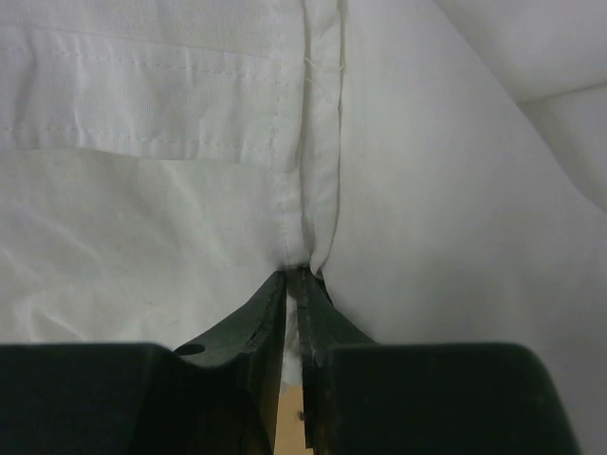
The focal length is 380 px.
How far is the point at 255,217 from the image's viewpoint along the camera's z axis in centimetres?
14.7

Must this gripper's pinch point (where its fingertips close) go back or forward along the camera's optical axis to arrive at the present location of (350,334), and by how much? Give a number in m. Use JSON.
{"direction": "back", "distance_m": 0.065}

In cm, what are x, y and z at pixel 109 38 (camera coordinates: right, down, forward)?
(-7.5, -7.3, 14.2)

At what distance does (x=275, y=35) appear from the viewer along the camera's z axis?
0.421 feet

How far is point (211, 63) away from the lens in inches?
5.39

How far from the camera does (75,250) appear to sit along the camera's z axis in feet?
0.556

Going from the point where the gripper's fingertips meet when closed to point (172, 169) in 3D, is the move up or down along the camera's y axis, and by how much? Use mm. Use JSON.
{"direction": "up", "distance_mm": 45}

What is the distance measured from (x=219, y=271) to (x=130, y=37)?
9.8 centimetres

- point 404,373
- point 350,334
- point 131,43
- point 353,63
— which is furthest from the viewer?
point 131,43

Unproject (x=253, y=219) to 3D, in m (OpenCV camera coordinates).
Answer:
(-0.020, -0.004, 0.147)

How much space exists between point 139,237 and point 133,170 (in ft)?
0.098

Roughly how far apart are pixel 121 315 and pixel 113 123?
8.6cm

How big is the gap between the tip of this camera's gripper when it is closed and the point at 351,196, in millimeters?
41

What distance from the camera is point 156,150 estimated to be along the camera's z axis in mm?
150

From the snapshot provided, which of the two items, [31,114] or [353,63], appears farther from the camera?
[31,114]

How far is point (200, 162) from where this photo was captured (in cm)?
15.1

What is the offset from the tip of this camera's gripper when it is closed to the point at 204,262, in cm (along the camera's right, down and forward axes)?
(-3.9, -0.5, 1.5)

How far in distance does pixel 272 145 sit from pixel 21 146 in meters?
0.107

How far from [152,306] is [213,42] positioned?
117 mm

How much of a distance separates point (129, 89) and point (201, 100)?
30mm

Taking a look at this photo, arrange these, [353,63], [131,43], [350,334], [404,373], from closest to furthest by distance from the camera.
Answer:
[404,373], [350,334], [353,63], [131,43]

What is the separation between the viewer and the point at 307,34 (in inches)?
4.91

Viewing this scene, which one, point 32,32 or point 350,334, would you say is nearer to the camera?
point 350,334

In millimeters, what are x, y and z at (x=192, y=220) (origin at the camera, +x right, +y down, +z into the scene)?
(-48, -4, 160)

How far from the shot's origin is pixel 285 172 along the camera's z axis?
13.9cm

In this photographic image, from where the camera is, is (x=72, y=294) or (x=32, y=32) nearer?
(x=32, y=32)

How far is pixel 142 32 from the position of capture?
0.454ft
